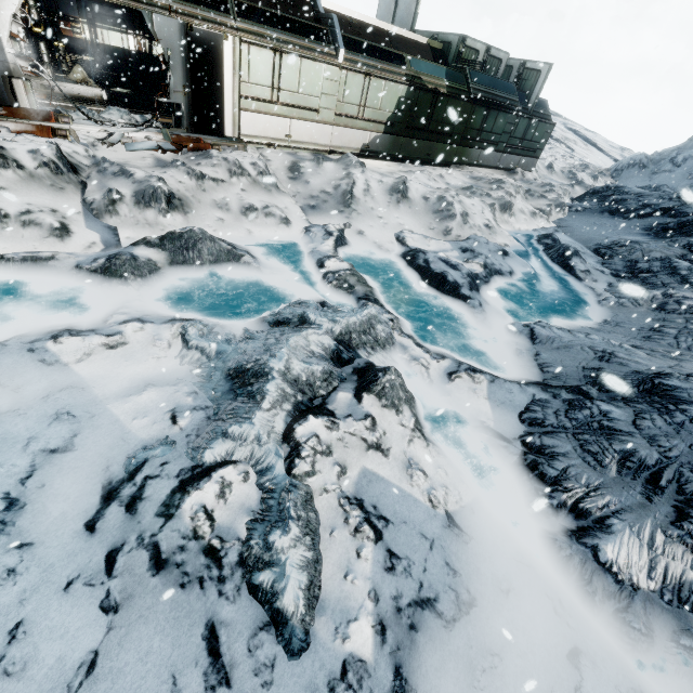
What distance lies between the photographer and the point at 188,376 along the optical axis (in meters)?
4.80

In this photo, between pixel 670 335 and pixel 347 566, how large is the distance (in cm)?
890

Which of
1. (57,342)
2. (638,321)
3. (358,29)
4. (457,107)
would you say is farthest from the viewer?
(457,107)

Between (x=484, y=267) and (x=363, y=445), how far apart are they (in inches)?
297

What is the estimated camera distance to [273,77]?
37.7 ft

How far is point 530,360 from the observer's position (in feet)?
22.5

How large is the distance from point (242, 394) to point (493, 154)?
2022 cm

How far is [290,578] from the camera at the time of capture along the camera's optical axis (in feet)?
9.63

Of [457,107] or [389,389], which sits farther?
[457,107]

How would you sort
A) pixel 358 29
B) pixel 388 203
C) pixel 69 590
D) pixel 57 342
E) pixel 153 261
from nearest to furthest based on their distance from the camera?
pixel 69 590
pixel 57 342
pixel 153 261
pixel 388 203
pixel 358 29

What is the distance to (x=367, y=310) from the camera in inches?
247

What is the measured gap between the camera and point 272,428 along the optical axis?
4.04 metres

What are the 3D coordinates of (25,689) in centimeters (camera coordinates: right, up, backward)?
(-212, -227, -229)

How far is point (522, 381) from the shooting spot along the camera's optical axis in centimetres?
623

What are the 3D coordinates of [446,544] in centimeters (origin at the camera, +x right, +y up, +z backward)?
(106, -209, -367)

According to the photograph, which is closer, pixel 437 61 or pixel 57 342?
pixel 57 342

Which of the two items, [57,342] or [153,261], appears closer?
[57,342]

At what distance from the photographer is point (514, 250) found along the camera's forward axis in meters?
12.6

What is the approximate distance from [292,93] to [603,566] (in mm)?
14726

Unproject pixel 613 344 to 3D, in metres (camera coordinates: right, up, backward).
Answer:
(5.50, 0.03, -7.14)

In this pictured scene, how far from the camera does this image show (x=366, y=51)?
18453mm

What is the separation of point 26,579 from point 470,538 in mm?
4085

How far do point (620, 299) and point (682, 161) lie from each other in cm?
2760
